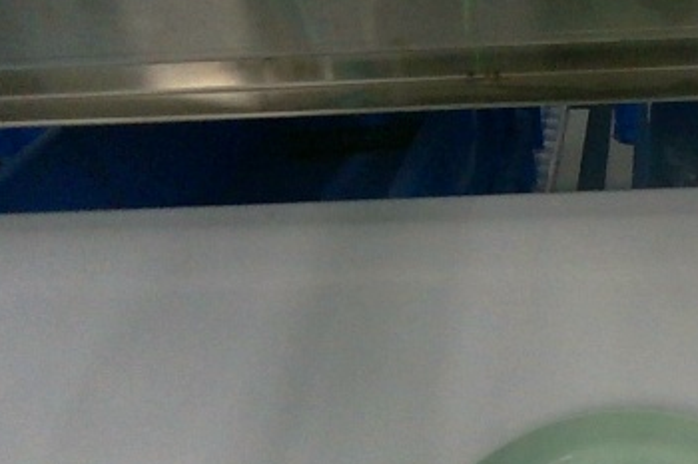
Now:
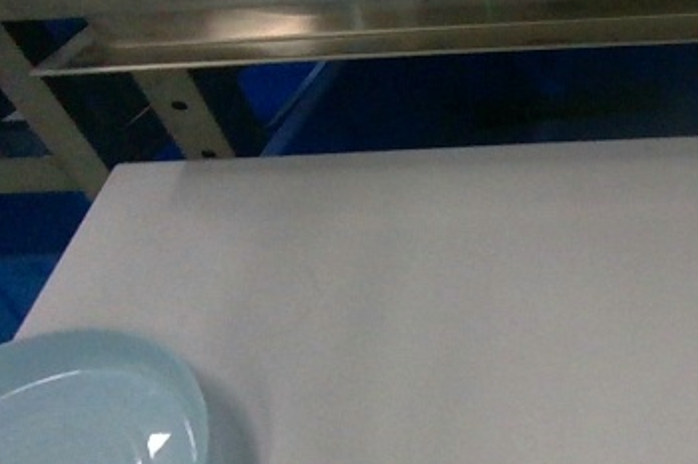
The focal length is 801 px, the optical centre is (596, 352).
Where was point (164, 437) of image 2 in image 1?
out of view
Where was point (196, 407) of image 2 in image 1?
out of view
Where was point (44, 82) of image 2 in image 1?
out of view
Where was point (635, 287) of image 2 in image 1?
[216, 368]
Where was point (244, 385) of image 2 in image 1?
out of view
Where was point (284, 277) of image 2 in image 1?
out of view
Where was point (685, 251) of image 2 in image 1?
[281, 330]
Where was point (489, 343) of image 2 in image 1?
[53, 424]
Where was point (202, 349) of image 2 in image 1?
out of view
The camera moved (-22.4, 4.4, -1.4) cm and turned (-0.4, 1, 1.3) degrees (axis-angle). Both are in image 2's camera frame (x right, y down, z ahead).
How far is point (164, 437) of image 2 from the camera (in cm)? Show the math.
Match in image 1: out of view, so can't triangulate
Estimated depth ≈ 37.9 cm
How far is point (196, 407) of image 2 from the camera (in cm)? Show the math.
Match in image 1: out of view, so can't triangulate
Estimated depth ≈ 38.4 cm
